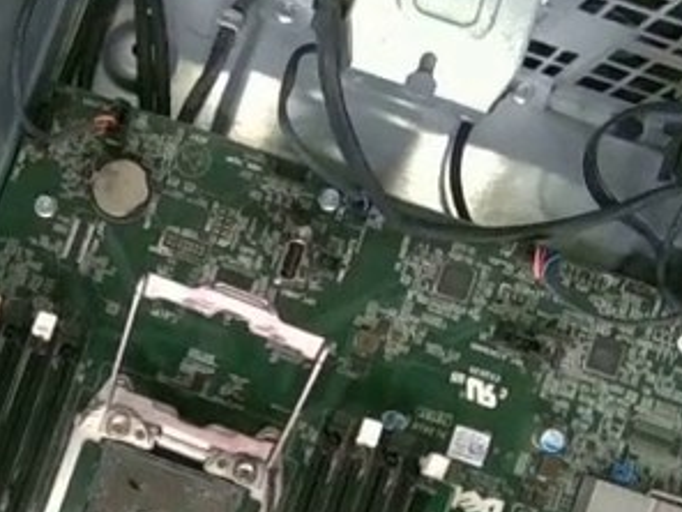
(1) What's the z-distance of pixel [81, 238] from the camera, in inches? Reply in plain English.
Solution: The scene depth at pixel [81, 238] is 12.4 in.
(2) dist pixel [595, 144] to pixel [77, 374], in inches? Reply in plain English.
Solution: The actual distance between pixel [595, 144] and pixel [77, 374] is close to 7.7 in.
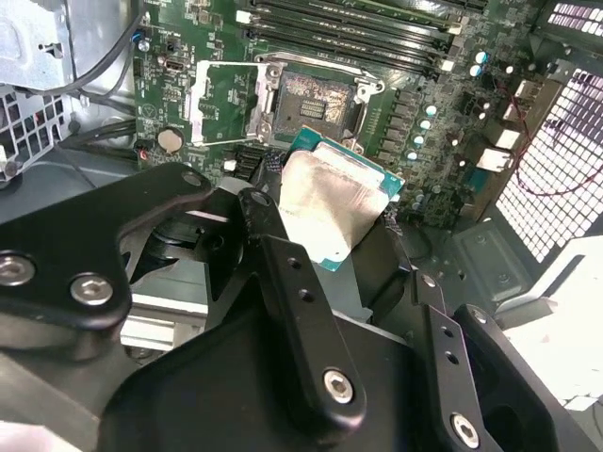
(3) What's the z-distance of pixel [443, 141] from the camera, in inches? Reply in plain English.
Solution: The scene depth at pixel [443, 141] is 12.5 in.
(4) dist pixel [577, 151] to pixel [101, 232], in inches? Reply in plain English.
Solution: The actual distance between pixel [577, 151] and pixel [101, 232] is close to 10.8 in.
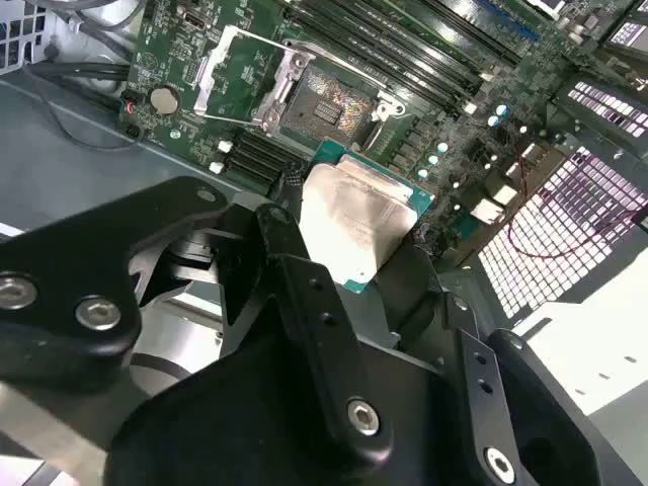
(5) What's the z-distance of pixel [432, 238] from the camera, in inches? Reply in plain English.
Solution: The scene depth at pixel [432, 238] is 14.7 in.
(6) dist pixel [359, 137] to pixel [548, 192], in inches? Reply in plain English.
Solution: The actual distance between pixel [359, 137] and pixel [548, 192] is close to 5.7 in.
